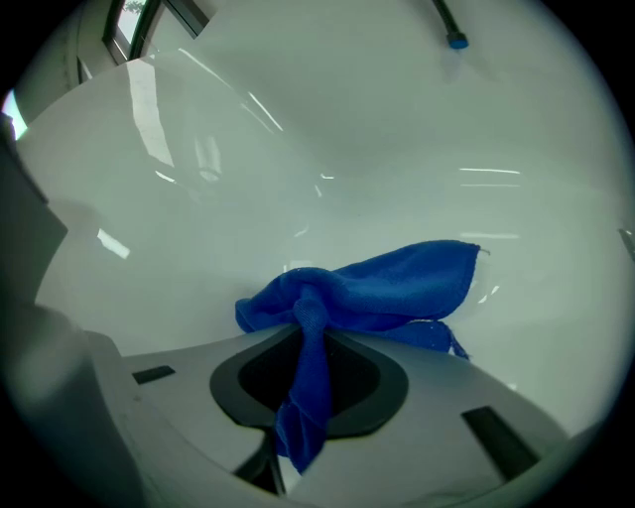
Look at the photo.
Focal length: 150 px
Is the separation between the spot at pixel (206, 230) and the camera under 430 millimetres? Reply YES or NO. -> YES
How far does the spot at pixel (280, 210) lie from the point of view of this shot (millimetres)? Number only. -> 202
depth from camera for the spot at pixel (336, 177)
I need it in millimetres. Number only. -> 200
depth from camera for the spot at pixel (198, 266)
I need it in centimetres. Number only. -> 17.0
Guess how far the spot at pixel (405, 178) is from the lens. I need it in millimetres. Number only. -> 161
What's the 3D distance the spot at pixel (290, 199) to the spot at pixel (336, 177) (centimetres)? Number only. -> 7.4
